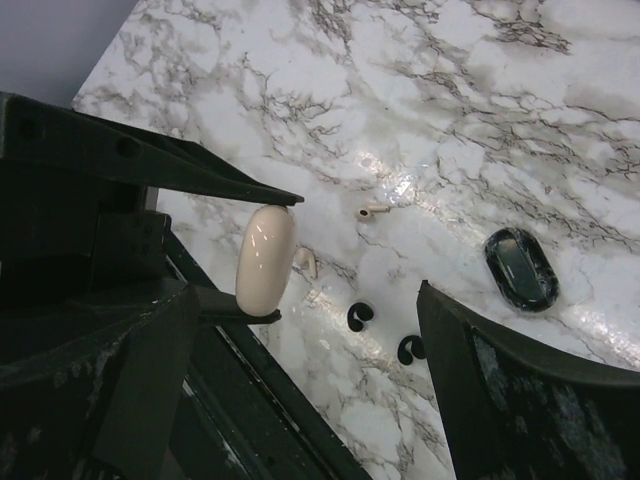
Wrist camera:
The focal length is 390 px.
fingertips to the glossy cream oval charging case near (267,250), forward component along the approach axis only?
A. 15 mm
B. 8 mm
C. 28 mm
Answer: C
Estimate the left/right move needed to align the gripper with the black oval pod.
A. left: 155 mm
B. right: 155 mm
Answer: B
What forward distance along the tool axis separates the fingertips from the black oval pod?
A. 82 mm
B. 53 mm
Answer: A
Please report the left/right offset of the glossy cream oval charging case from the gripper.
Answer: left: 18 mm
